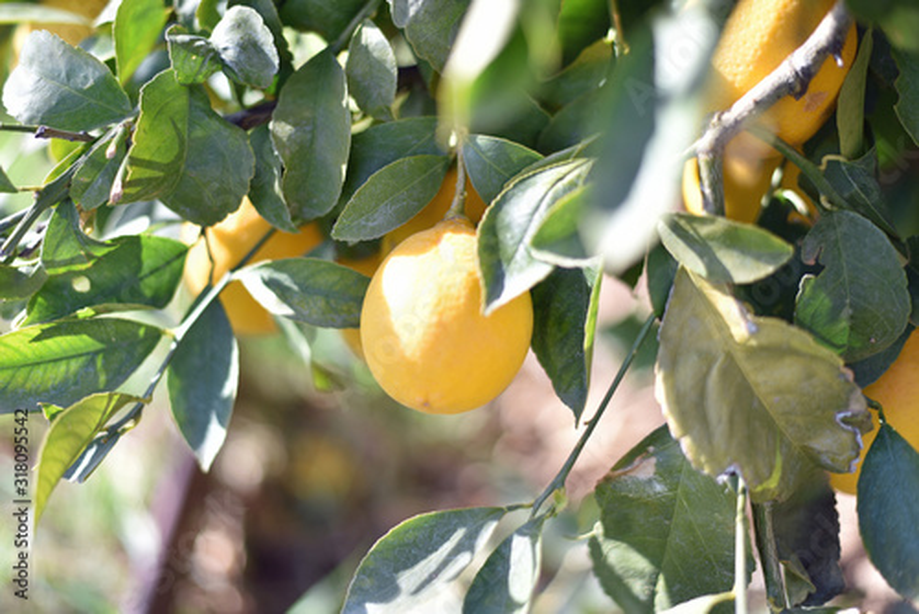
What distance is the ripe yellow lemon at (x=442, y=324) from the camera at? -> about 51.5 cm
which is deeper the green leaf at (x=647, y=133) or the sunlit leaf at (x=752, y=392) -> the sunlit leaf
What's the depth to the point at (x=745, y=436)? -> about 48.4 cm
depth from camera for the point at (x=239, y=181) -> about 57.0 cm
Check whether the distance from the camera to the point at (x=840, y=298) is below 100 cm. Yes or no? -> yes
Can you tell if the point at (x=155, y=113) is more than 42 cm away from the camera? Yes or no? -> yes
